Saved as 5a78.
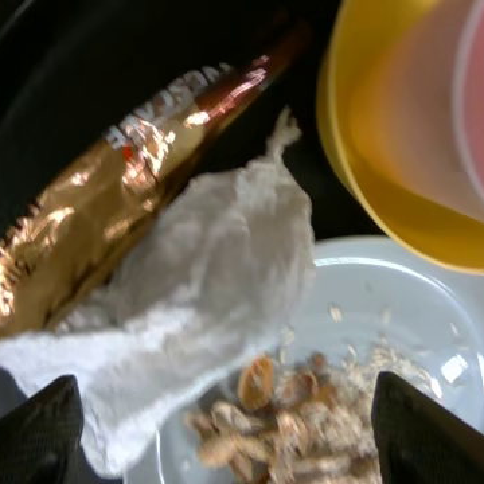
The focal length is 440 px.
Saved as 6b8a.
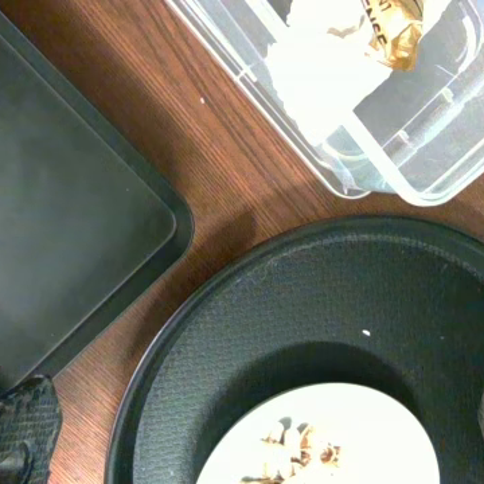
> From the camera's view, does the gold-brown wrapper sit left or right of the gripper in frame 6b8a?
Right.
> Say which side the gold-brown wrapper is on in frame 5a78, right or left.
Left.
